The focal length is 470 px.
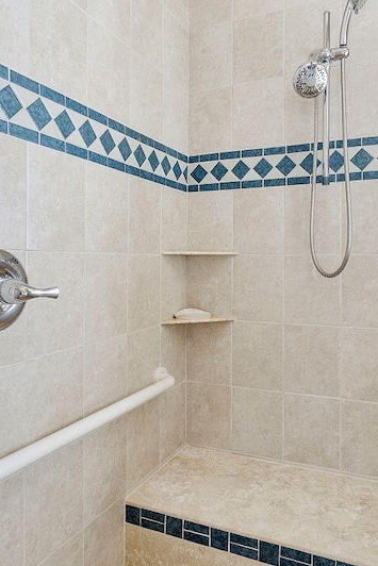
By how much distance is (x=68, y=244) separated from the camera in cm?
127

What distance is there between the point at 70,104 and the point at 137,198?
1.29 feet

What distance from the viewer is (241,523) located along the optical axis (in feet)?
4.51

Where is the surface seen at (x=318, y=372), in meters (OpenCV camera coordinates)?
(0.48, 0.33, 1.72)

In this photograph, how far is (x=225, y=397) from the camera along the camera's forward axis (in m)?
1.88

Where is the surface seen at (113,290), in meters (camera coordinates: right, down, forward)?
(-0.23, 0.02, 1.46)

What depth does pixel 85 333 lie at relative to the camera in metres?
1.35

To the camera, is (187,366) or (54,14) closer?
(54,14)

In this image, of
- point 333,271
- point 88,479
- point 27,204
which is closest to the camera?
point 27,204

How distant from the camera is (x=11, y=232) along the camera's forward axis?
3.60 feet

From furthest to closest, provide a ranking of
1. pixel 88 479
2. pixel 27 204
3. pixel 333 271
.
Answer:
pixel 333 271, pixel 88 479, pixel 27 204

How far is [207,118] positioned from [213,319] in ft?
2.67

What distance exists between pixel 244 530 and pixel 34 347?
2.55ft

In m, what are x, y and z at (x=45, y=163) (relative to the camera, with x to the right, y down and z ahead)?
(-0.36, -0.30, 1.19)

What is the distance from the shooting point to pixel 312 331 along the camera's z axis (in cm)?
172

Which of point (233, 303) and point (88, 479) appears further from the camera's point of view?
point (233, 303)

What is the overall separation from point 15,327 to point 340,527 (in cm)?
106

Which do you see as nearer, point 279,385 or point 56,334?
point 56,334

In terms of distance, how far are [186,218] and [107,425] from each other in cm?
87

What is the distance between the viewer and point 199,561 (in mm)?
1378

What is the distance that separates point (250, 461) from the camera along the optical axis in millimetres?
1813

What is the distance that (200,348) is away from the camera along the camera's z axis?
192 centimetres

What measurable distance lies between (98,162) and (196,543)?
1138 millimetres
